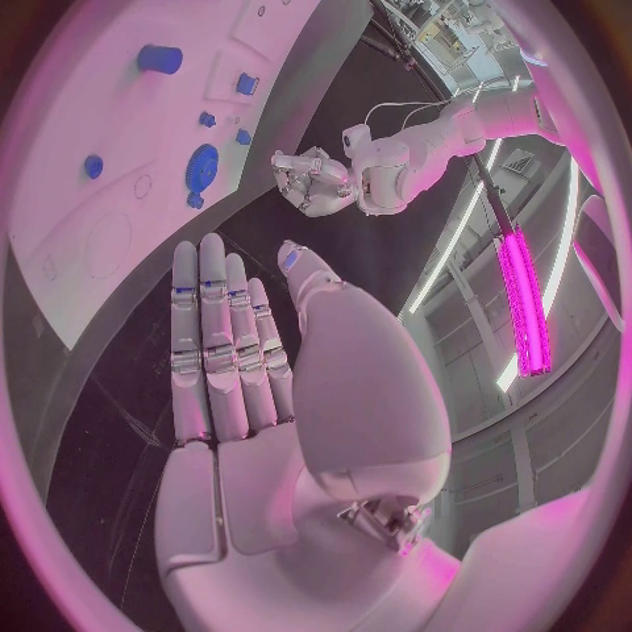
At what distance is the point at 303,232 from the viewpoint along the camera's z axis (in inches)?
38.31

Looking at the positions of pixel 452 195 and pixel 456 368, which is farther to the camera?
pixel 456 368

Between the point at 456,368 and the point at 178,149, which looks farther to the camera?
the point at 456,368

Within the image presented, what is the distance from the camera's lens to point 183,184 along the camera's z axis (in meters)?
0.180

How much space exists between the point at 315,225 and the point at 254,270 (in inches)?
16.01

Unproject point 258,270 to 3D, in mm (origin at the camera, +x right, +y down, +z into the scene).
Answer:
(-247, -172, 830)

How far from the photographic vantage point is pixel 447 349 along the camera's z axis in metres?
2.326

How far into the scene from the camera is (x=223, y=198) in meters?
0.312

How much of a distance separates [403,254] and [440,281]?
2016 mm

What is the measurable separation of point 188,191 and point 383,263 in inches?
42.83

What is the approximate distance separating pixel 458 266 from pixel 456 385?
157.7 centimetres

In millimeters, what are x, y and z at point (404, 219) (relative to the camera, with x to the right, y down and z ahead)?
(603, -486, 968)

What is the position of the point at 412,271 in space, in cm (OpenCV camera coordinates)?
(71.0, -23.8, 108.8)

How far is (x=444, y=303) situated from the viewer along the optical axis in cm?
241.2

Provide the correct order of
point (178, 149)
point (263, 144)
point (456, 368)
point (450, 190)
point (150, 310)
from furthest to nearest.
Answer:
point (456, 368) → point (450, 190) → point (150, 310) → point (263, 144) → point (178, 149)

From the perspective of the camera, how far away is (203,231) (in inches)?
12.03

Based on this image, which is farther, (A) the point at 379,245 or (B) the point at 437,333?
(B) the point at 437,333

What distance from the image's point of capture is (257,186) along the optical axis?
46.0cm

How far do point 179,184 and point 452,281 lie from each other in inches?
128.09

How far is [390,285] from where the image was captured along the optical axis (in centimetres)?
111.6

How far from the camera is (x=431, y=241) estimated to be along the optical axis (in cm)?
102.3

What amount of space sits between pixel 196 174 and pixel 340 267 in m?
0.947

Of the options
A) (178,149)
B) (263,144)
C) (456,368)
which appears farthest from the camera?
(456,368)
